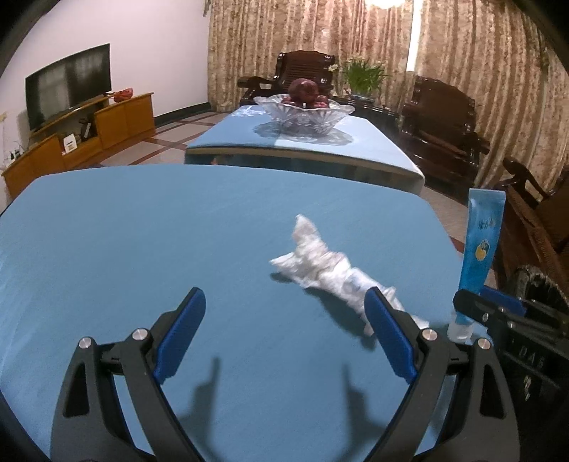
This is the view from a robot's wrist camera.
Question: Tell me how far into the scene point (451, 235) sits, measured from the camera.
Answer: About 109.1 cm.

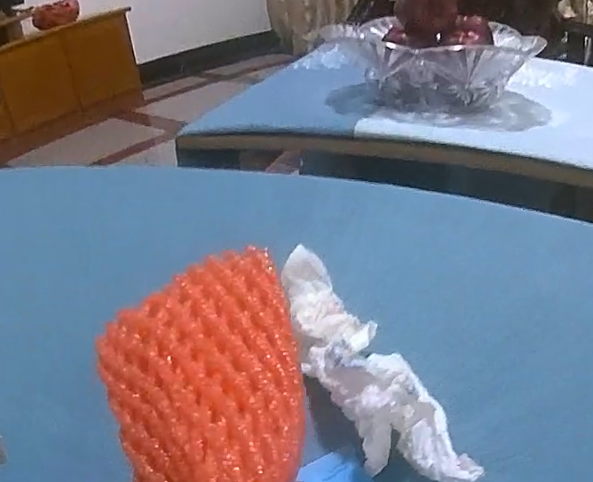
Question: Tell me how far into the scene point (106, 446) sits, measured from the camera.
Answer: About 22.7 cm.

